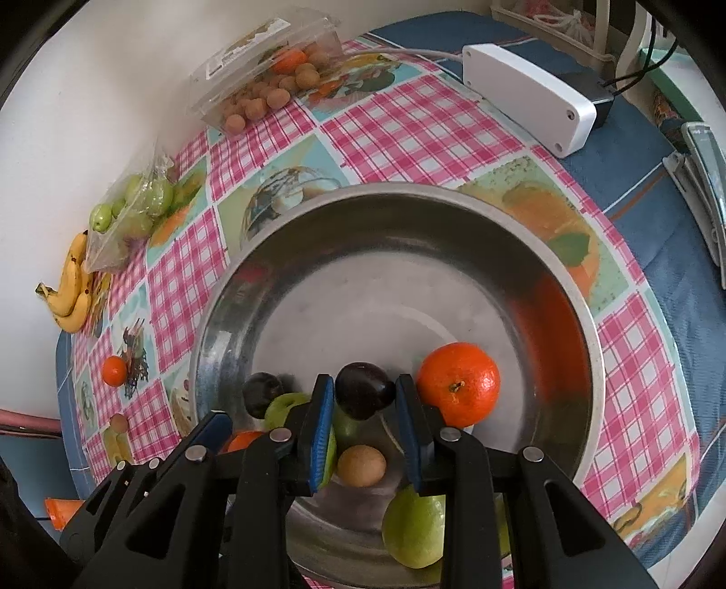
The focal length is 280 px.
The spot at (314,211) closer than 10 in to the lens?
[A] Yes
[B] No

[A] Yes

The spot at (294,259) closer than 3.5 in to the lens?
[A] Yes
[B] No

[B] No

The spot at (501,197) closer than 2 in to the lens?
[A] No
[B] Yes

[A] No

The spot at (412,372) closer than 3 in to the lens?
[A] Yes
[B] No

[B] No

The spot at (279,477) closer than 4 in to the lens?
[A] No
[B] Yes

[B] Yes

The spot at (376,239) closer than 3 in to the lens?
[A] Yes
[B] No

[B] No

